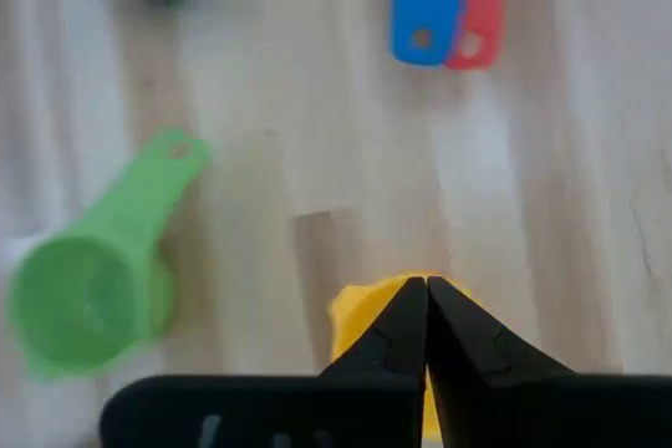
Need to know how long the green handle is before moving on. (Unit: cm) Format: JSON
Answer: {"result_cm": 6.6}
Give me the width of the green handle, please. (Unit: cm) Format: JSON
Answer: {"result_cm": 3.3}
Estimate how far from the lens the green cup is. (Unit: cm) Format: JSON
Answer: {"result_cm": 23.0}
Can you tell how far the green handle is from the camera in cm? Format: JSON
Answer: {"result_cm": 20.0}
